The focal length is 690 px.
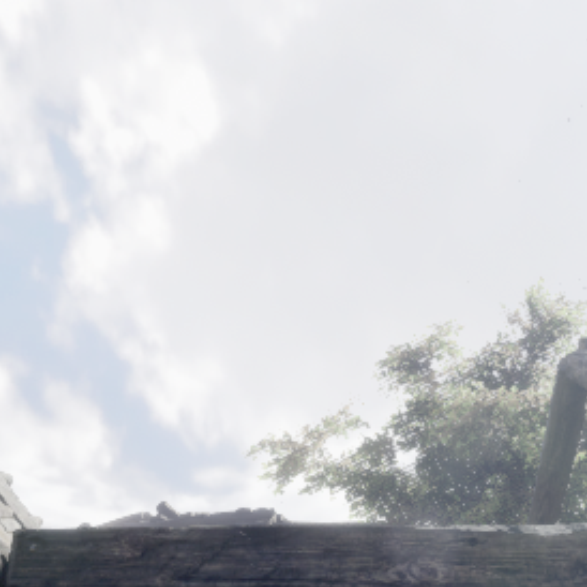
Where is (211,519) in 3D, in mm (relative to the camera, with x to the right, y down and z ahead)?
(-2906, 8053, 23483)

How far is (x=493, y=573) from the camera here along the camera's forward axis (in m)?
2.64

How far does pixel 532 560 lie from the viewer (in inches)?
104

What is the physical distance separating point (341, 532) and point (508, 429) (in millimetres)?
10395

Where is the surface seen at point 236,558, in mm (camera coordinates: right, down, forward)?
(-241, 1117, 2750)

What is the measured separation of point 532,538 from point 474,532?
25 centimetres

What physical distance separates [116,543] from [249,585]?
59 cm

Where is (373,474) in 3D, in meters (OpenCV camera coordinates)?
(2.09, 4.75, 17.14)

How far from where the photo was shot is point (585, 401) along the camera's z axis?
27.3 ft

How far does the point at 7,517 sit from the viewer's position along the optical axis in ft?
28.3

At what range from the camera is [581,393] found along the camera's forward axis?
8229 mm

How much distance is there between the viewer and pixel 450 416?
39.3 feet

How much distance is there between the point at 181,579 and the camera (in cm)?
270

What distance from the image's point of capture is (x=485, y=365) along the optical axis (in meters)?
17.1

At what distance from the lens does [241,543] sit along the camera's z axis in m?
2.79
